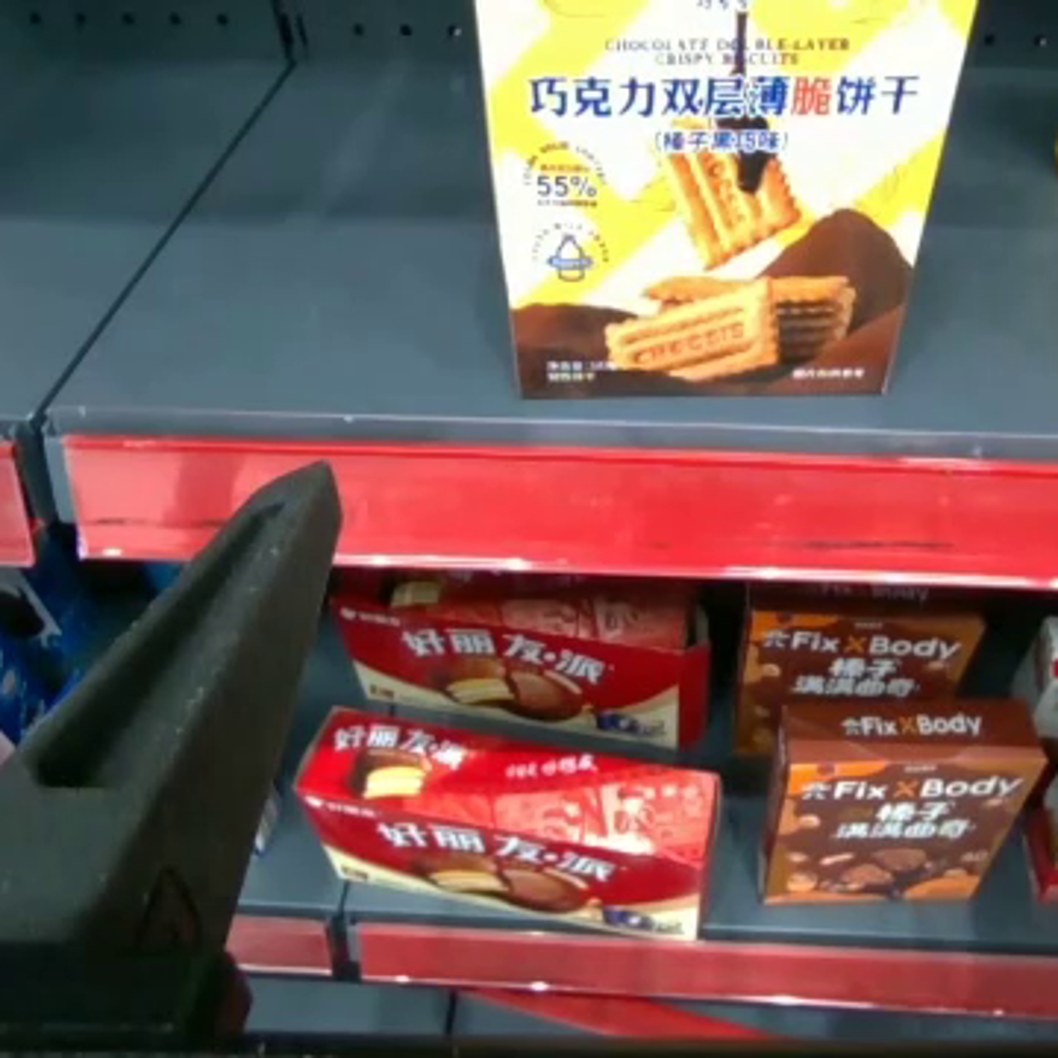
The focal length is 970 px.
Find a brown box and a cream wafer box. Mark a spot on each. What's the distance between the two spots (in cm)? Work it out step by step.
Brown box: at (900, 777), depth ≈ 50.9 cm
Cream wafer box: at (718, 127), depth ≈ 24.4 cm
Difference in the image plane ≈ 26.2 cm
Depth difference = 50.9 - 24.4 = 26.5 cm
Distance = √(difference in the image plane² + depth difference²) = √(26.2² + 26.5²) = 37.3 cm
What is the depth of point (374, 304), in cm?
34.9
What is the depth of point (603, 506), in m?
0.306
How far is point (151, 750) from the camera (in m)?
0.079
